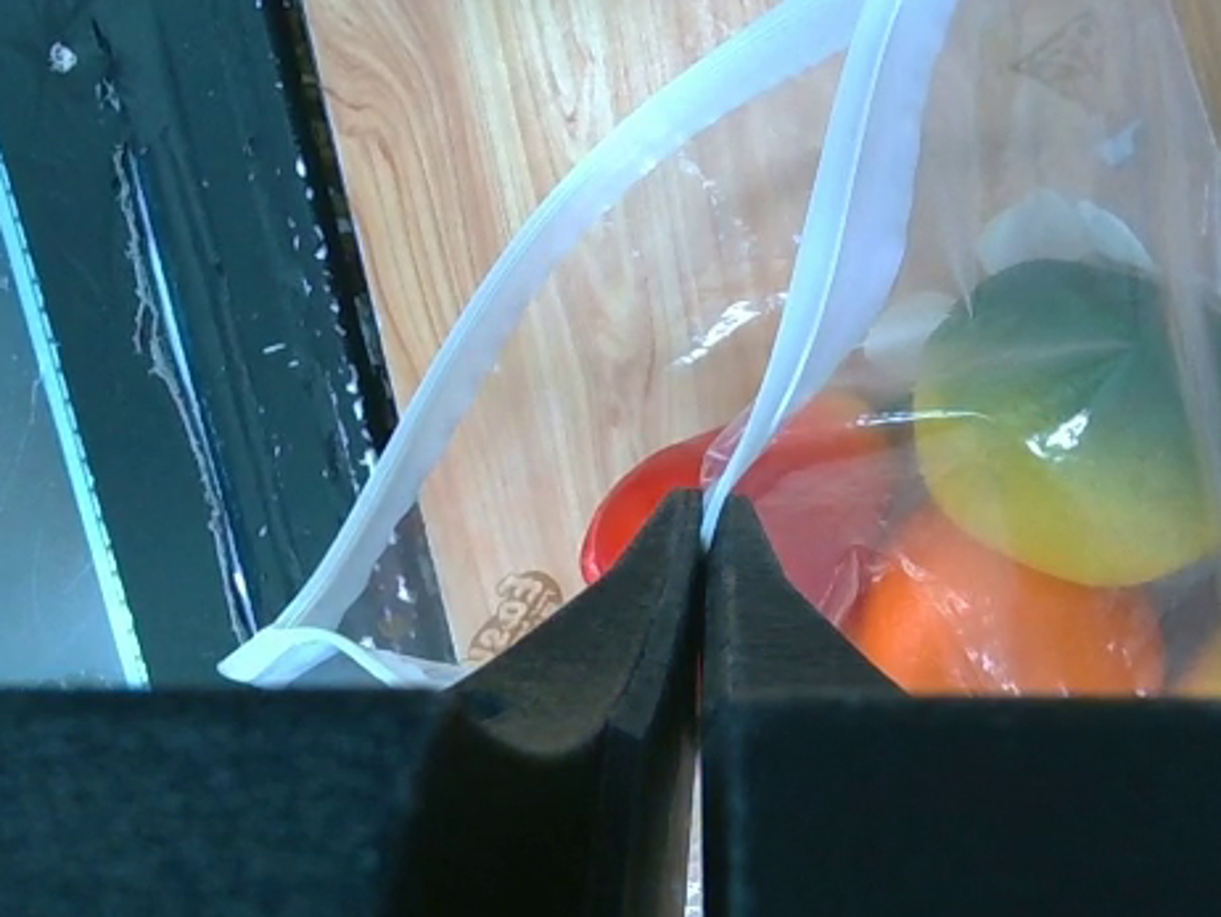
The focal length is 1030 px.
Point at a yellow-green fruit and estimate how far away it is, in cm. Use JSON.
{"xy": [1058, 437], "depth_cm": 23.7}
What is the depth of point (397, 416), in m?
0.330
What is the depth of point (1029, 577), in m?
0.237
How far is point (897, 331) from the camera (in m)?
0.264
